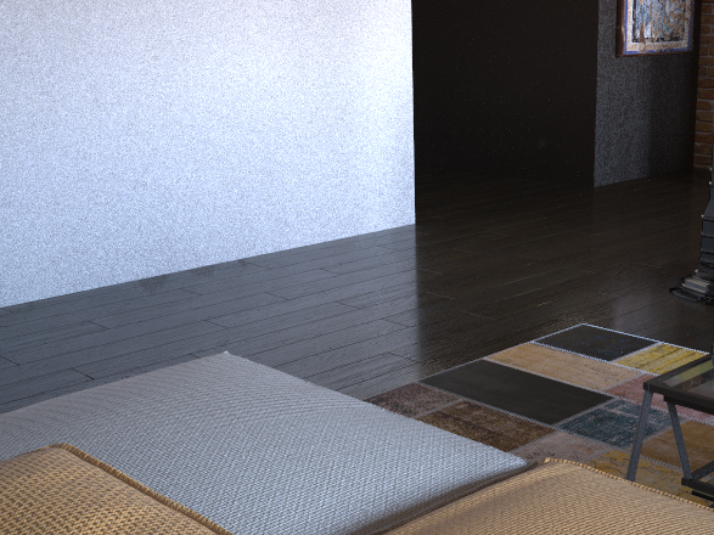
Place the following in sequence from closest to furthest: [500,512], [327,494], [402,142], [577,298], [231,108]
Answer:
[500,512] < [327,494] < [577,298] < [231,108] < [402,142]

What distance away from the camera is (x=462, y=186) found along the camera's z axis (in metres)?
6.58

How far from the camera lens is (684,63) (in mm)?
6879

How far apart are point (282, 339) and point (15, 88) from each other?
139 cm

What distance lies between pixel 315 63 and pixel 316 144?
0.36m

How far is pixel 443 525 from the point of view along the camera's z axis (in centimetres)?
142

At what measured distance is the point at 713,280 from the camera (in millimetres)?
3916

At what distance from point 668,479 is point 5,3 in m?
2.87

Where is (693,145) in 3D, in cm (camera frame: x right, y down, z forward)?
(226, -82, 711)

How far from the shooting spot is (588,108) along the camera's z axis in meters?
6.38

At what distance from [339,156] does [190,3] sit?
3.36 ft

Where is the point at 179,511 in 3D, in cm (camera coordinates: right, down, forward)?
(-16, 22, 99)

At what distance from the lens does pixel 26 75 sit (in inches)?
160

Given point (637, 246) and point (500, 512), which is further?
point (637, 246)

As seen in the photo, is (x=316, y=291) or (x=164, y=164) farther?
(x=164, y=164)

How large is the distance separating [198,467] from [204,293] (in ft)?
8.65

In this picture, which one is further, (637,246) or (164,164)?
(637,246)

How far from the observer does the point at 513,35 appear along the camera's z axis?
22.0 ft

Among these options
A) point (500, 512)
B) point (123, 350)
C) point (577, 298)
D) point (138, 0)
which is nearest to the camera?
point (500, 512)

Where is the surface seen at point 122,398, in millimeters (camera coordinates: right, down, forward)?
(-417, 234, 1958)

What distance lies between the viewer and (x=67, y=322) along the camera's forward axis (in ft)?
12.8

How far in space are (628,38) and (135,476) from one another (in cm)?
539

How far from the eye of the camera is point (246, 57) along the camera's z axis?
184 inches
